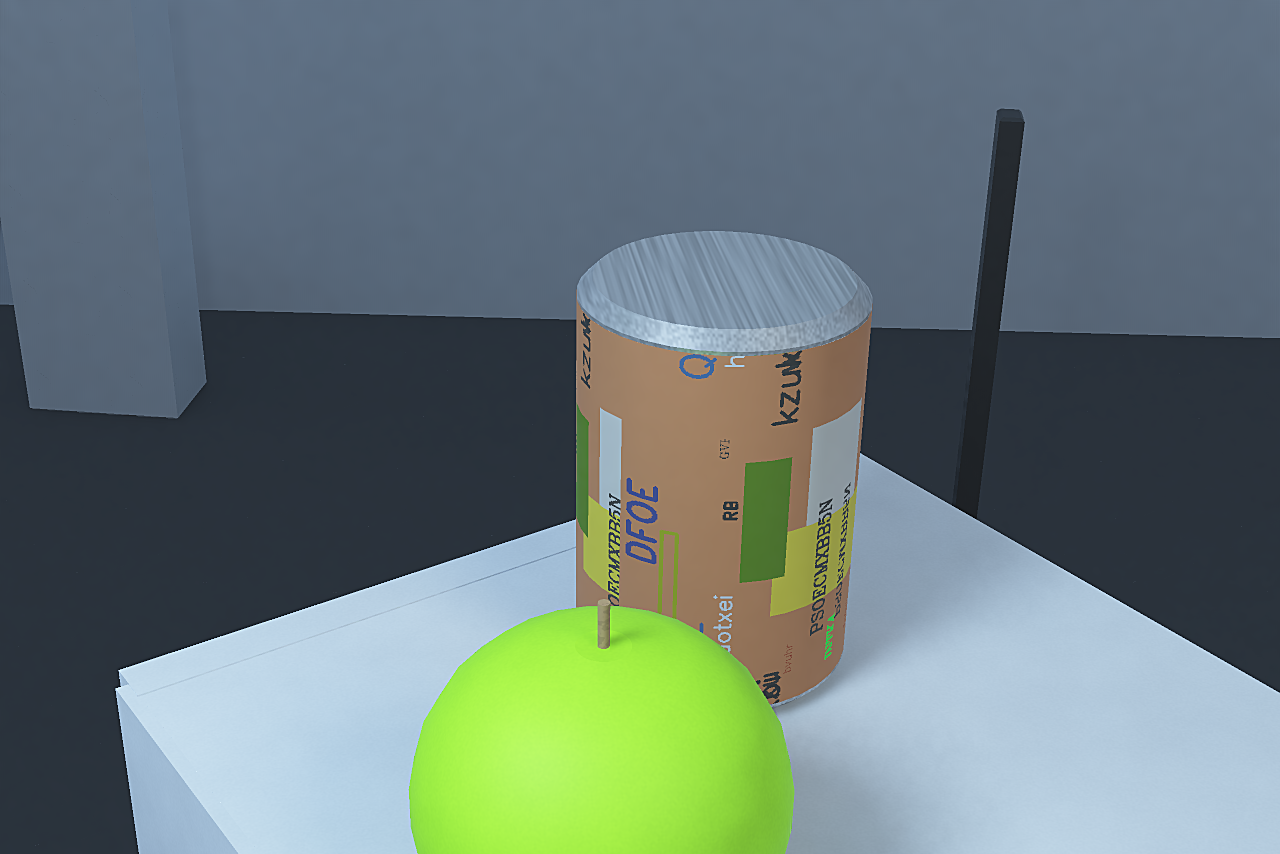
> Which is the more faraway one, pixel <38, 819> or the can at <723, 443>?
pixel <38, 819>
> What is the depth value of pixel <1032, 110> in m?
~3.55 m
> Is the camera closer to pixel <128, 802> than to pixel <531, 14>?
yes
